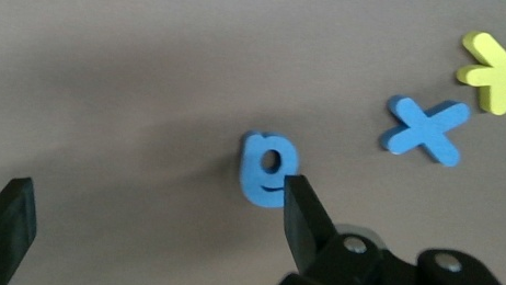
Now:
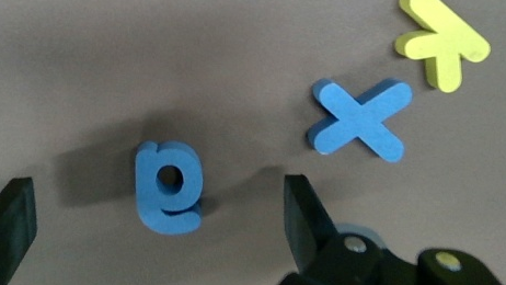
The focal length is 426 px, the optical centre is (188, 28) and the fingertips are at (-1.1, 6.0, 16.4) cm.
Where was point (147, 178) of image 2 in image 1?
[253, 159]
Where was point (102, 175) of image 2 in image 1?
[214, 154]
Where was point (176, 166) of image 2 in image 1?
[278, 151]
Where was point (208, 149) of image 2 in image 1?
[303, 141]
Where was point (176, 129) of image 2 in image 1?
[278, 123]
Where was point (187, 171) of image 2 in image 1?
[286, 156]
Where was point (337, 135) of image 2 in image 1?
[407, 139]
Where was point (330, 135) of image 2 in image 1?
[401, 139]
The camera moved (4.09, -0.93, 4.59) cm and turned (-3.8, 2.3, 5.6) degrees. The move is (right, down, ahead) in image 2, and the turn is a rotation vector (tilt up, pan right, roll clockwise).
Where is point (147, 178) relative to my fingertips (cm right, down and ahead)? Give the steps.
In image 1: (253, 159)
Lens distortion: small
Without the rotation = (253, 159) rotated by (3.8, -2.3, -5.6) degrees = (245, 122)
Disparity in x = 245 - 147 = 98 px
Pixels from centre = 245 - 188 = 57 px
Depth = (focal length * move right - pixels from centre * move ahead) / disparity = (426 * 4.09 - 57 * 4.59) / 98 = (1742.34 - 261.63) / 98 = 1480.71 / 98 = 15.1 cm
Right of the camera = (x - centre x) * depth / focal length = (147 - 188) * 15.1 / 426 = -1.5 cm
Down from the camera = (y - centre y) * depth / focal length = (178 - 28) * 15.1 / 426 = 5.3 cm
From the fingertips = (right, down, depth) - fingertips = (-1.5, 5.3, 15.1) - (-1.1, 6.0, 16.4) = (-0.4, -0.7, -1.3) cm
Would closing now pinch that exact spot? yes
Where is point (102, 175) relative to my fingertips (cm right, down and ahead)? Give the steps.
In image 1: (214, 154)
Lens distortion: small
Without the rotation = (214, 154) rotated by (3.8, -2.3, -5.6) degrees = (207, 121)
Disparity in x = 207 - 102 = 105 px
Pixels from centre = 207 - 188 = 19 px
Depth = (focal length * move right - pixels from centre * move ahead) / disparity = (426 * 4.09 - 19 * 4.59) / 105 = (1742.34 - 87.21) / 105 = 1655.13 / 105 = 15.8 cm
Right of the camera = (x - centre x) * depth / focal length = (102 - 188) * 15.8 / 426 = -3.2 cm
Down from the camera = (y - centre y) * depth / focal length = (175 - 28) * 15.8 / 426 = 5.5 cm
From the fingertips = (right, down, depth) - fingertips = (-3.2, 5.5, 15.8) - (-1.1, 6.0, 16.4) = (-2.1, -0.5, -0.6) cm
Would closing now pinch that exact spot? maybe
